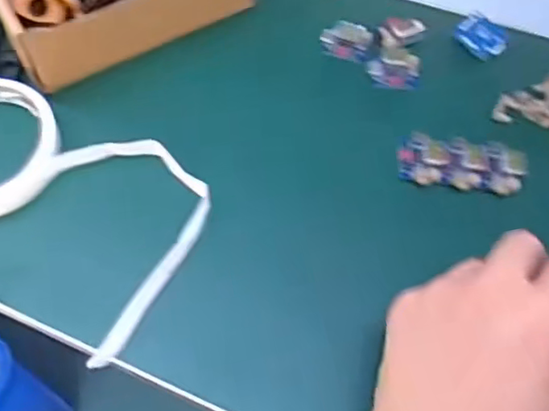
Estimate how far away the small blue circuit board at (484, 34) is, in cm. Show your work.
Edge pixels: (458, 23), (503, 52)
Actual size ~ 3.5 cm
Apparent size = sqrt((503 - 458)**2 + (52 - 23)**2) = 54 px
Focal length ~ 600 px
Distance from the camera = focal length * actual size / apparent size = 600 * 3.5 / 54 = 38.9 cm
